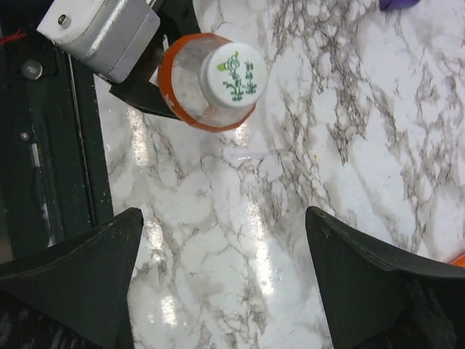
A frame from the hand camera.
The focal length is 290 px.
<question>Which is the narrower of the two in the real world, the white cap at (233, 74) or the orange bottle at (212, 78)?</question>
<answer>the white cap</answer>
<question>For the orange bottle at (212, 78) to reach the location of the white cap at (233, 74), what distances along the camera's left/right, up/down and forward/back are needed? Report lengths in mm.</question>
<answer>right 9 mm, up 2 mm, forward 2 mm</answer>
